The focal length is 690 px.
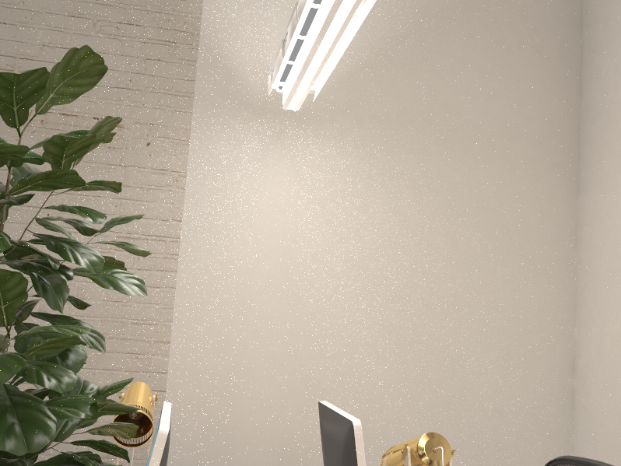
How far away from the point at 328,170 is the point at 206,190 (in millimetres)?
591

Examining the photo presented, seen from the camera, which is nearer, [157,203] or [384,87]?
[157,203]

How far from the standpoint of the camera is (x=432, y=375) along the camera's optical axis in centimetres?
329

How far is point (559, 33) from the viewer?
364 centimetres

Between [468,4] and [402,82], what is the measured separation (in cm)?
57

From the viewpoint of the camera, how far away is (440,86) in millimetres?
3481

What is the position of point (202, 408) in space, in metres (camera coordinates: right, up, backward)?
(-0.48, -0.78, -3.08)

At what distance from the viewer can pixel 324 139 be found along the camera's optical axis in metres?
3.33

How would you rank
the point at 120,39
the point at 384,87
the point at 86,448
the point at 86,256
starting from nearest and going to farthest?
1. the point at 86,256
2. the point at 86,448
3. the point at 120,39
4. the point at 384,87

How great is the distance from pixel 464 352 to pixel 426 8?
174 centimetres

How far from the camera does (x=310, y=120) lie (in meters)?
3.33

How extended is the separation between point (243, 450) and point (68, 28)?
6.84 feet

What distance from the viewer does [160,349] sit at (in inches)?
121

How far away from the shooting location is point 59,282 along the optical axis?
0.95 metres

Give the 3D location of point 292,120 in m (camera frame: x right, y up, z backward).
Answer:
(-0.08, 0.54, -3.32)

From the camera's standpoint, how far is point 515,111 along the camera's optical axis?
11.6 feet

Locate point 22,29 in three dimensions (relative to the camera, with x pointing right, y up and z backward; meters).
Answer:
(-1.31, 0.92, -3.13)

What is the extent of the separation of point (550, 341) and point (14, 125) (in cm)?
307

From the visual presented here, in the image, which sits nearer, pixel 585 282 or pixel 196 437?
pixel 196 437

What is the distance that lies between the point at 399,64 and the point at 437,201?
706 millimetres

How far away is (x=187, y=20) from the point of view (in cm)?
328

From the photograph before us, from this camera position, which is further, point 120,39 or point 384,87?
point 384,87

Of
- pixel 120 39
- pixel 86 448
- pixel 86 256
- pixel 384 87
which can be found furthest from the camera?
pixel 384 87
